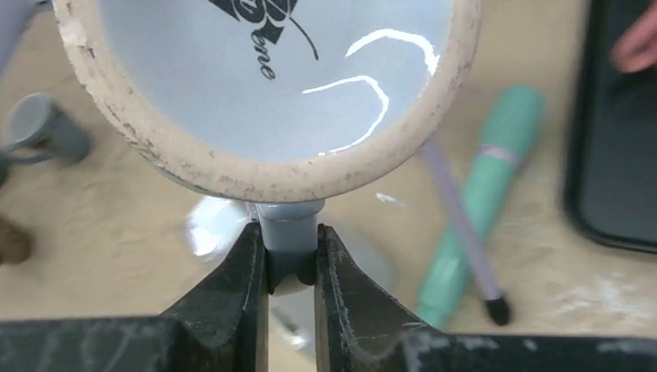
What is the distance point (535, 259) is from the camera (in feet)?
1.32

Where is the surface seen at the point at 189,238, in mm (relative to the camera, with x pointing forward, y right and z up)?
(524, -151, -56)

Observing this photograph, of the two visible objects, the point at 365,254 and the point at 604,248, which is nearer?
the point at 604,248

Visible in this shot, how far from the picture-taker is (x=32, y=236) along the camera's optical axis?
0.61 metres

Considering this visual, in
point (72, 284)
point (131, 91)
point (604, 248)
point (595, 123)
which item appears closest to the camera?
point (131, 91)

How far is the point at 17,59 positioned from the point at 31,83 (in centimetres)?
8.5

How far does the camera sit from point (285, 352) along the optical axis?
17.30 inches

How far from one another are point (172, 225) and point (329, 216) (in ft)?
0.61

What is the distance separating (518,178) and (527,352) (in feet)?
1.39

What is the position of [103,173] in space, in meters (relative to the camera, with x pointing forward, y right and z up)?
(0.610, -0.288, 0.016)

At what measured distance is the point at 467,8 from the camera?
0.326 feet

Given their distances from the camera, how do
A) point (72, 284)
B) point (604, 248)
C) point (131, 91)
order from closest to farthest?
point (131, 91) < point (604, 248) < point (72, 284)

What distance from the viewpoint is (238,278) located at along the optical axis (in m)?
0.10

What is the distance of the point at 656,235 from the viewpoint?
37.8 centimetres

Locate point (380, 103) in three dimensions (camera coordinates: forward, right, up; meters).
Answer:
(0.098, 0.010, 0.016)

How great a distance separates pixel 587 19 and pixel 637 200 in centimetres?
17.1

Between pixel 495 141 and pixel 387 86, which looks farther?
pixel 495 141

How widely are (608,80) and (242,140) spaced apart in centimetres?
44.0

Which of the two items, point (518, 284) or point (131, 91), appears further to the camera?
point (518, 284)

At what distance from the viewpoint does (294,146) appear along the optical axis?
0.306 ft

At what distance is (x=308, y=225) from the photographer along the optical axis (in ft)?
0.39

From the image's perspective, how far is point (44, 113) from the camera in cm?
56.1

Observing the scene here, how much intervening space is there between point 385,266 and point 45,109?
439mm
